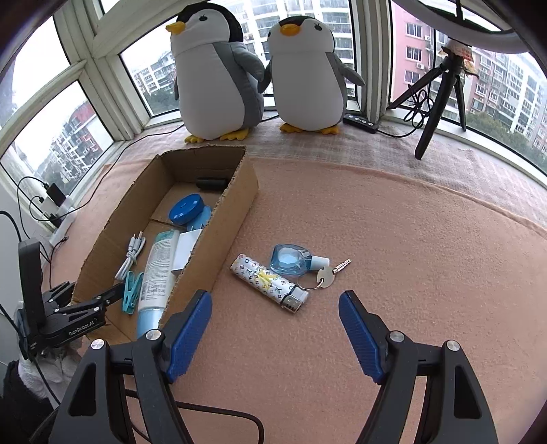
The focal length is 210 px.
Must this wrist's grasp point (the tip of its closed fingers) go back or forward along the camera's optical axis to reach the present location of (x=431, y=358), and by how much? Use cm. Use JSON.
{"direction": "back", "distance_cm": 7.3}

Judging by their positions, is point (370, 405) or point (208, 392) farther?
point (208, 392)

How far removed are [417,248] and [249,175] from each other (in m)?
0.206

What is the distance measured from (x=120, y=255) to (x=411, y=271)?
1.203ft

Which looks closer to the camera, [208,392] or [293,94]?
[208,392]

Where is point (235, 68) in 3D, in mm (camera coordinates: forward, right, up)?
(274, -68, 289)

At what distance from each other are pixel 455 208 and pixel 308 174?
0.711ft

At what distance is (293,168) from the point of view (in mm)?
289

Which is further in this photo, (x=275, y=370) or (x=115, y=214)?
(x=115, y=214)

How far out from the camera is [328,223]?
0.231 m

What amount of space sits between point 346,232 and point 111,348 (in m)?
0.224

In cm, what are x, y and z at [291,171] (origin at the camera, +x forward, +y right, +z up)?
(28.7, 2.4, 9.2)

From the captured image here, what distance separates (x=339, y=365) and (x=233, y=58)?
447 millimetres

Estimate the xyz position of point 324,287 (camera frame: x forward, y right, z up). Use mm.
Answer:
(193, 47, -47)

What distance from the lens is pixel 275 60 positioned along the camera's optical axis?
24.7 cm

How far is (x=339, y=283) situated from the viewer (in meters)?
0.194

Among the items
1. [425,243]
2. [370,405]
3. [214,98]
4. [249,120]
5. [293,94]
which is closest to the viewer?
[370,405]

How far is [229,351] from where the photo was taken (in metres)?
0.177

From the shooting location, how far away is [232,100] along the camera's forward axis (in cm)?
31.1

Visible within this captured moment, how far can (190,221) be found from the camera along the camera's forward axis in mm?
252

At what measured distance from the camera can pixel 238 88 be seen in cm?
29.9

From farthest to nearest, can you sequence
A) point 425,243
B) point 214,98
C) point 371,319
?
point 214,98 → point 425,243 → point 371,319

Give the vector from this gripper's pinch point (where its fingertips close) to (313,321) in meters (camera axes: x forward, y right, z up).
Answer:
(0.050, 0.034, -0.040)

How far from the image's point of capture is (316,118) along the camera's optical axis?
30.4 centimetres

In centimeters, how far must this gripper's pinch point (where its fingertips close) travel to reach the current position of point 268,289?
6.6

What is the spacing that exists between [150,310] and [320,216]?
206 millimetres

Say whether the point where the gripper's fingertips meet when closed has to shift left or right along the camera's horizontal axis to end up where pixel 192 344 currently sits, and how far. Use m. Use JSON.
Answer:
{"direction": "left", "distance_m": 0.037}
